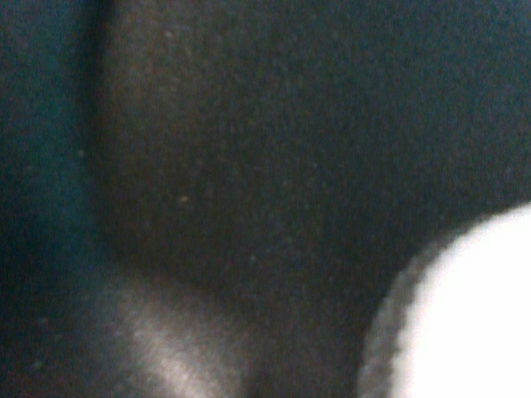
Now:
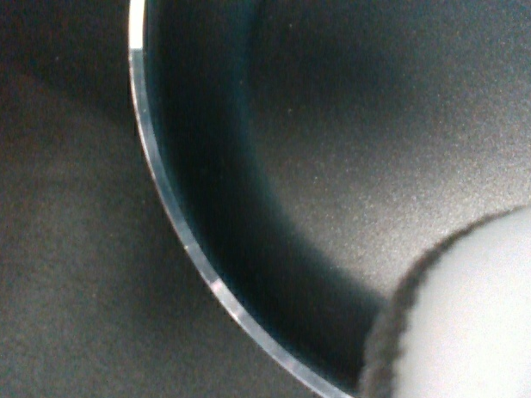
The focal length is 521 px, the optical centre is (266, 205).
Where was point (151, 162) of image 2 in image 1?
out of view
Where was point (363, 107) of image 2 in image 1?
[325, 183]
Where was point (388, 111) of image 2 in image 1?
[373, 186]
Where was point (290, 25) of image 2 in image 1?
[169, 36]
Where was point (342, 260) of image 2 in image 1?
out of view
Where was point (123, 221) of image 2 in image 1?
out of view
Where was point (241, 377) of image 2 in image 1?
out of view
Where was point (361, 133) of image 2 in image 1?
[326, 233]
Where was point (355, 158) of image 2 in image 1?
[317, 282]
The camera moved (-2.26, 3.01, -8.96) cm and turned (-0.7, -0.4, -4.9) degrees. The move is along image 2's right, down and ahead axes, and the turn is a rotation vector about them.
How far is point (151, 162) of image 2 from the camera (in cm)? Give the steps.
Same point in image 1: out of view, so can't triangulate
Depth ≈ 14.7 cm
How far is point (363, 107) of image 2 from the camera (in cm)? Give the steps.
Same point in image 1: (325, 183)
Lens distortion: small
With the camera's turn undone = (325, 183) rotated by (0.7, 0.4, 4.9) degrees = (331, 182)
Shift in y = 182 - 107 = 75 px
Pixels from centre = 182 - 205 = -23 px
Depth = (focal length · move down - pixels from centre · move ahead) / shift = (521 · 3.01 - (-23) · (-8.96)) / 75 = (1568.21 - 206.08) / 75 = 1362.13 / 75 = 18.2 cm
